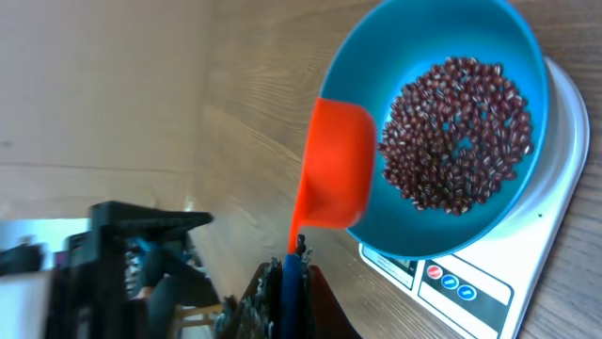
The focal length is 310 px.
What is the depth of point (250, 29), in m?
0.643
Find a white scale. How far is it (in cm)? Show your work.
Location: (471, 285)
Edge pixels: (422, 305), (589, 139)
Span in pixels = √((589 − 422)² + (305 − 139)²) = 235 px
Physical span ≈ 17.5 cm
Depth = focal length × physical span ÷ span in pixels = 310 × 17.5 ÷ 235 = 23.1 cm
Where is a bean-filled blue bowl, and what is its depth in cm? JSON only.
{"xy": [415, 32], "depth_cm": 22.3}
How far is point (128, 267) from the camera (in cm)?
25.0
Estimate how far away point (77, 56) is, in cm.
71.6
